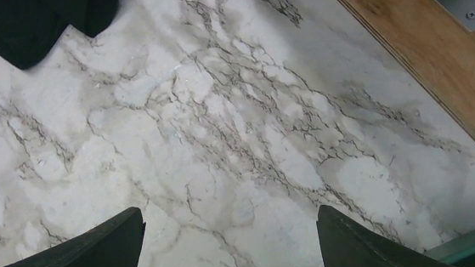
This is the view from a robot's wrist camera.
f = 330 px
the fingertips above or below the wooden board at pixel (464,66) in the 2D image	below
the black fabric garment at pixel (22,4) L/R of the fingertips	left
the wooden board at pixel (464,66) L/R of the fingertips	right
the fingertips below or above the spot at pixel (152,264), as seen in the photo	above
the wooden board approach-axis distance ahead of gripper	183 mm
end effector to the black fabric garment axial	285 mm
